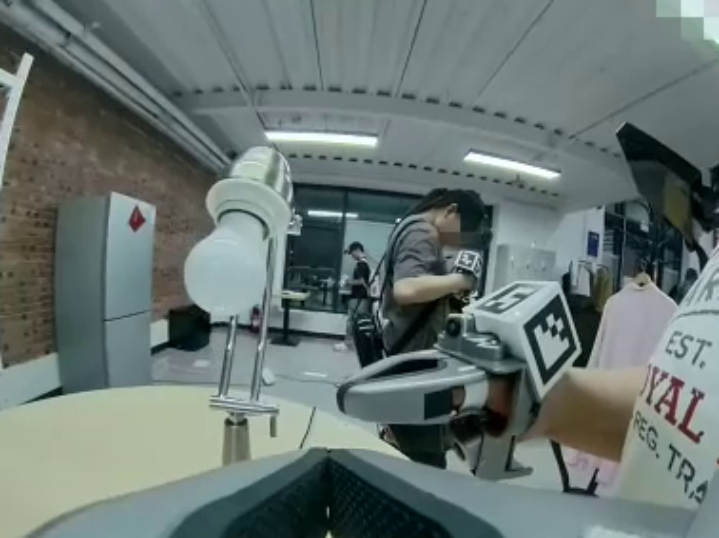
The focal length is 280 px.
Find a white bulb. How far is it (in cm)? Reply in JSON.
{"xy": [227, 265], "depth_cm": 15.3}
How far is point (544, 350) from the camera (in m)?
0.17
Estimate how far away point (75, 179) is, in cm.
164.0
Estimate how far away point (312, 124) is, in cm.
301.0
